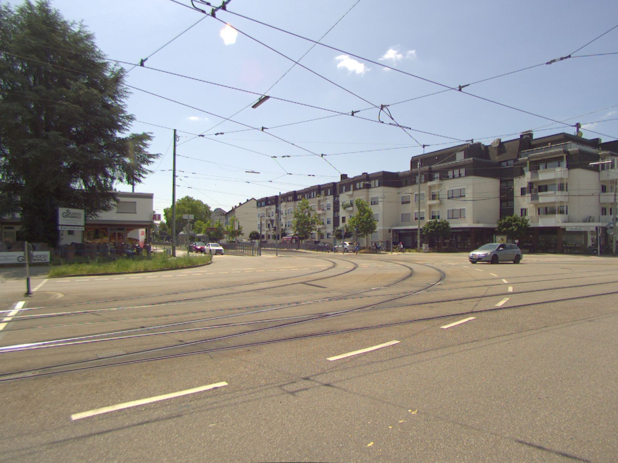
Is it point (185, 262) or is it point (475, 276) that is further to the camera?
point (185, 262)

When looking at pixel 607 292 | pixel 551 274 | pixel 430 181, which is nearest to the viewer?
pixel 607 292

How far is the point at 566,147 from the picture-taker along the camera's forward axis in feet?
158

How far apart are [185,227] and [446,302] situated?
31573 millimetres

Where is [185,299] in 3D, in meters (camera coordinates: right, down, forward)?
(-3.15, 1.67, 9.61)

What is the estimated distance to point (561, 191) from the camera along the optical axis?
47698mm

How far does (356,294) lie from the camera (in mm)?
10497

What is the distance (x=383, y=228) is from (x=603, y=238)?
29024mm

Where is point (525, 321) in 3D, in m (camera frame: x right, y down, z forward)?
(4.08, 1.63, 7.27)

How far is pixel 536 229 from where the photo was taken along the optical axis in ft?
170

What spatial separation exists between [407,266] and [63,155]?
2318 centimetres

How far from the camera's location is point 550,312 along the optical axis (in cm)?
823

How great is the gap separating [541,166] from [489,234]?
11.1 meters

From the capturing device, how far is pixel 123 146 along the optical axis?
3044cm

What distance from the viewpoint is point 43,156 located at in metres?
27.3

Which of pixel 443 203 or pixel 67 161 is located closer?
pixel 67 161

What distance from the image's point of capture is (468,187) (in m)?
52.9

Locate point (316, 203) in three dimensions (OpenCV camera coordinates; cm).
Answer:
(156, -538, 7789)

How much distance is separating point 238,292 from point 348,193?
60268mm

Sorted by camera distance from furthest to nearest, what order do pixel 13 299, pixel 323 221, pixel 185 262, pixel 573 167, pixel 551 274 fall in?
pixel 323 221
pixel 573 167
pixel 185 262
pixel 551 274
pixel 13 299

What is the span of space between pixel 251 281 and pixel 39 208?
79.7ft

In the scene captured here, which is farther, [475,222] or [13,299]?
[475,222]

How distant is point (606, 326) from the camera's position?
22.3 feet
